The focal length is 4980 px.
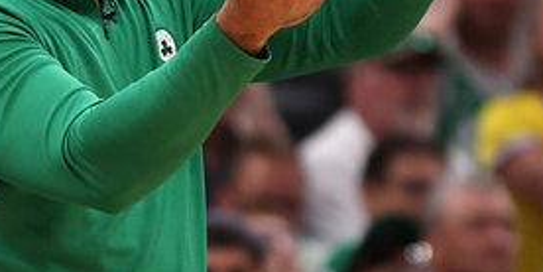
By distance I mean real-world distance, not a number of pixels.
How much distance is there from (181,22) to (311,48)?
22cm

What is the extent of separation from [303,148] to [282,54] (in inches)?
432

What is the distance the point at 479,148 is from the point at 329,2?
35.7 ft

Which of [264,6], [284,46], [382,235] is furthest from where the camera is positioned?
[382,235]

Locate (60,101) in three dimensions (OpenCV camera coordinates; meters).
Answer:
(-0.29, -0.05, 6.88)

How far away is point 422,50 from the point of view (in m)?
19.2

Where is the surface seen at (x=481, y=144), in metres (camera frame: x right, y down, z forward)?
(0.80, 0.03, 18.97)

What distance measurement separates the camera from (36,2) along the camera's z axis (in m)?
7.52

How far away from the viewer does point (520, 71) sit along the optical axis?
781 inches

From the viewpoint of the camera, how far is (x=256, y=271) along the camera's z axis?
50.8ft

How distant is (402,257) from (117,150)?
908cm

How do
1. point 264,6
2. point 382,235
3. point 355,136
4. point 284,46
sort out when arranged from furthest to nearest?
point 355,136
point 382,235
point 284,46
point 264,6

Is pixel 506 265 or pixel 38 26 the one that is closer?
pixel 38 26

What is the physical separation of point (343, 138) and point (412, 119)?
0.40 m

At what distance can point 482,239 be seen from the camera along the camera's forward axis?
16.5m

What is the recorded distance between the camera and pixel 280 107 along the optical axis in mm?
19940

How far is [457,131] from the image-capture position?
1965 centimetres

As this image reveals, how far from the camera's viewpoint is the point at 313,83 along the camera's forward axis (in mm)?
20192

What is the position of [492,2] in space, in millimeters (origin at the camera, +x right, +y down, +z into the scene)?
(883, -530, 19873)

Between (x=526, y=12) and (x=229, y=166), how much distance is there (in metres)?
2.24

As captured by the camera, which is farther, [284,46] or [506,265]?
[506,265]

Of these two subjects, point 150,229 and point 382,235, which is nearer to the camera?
point 150,229

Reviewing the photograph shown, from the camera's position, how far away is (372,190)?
1781 cm
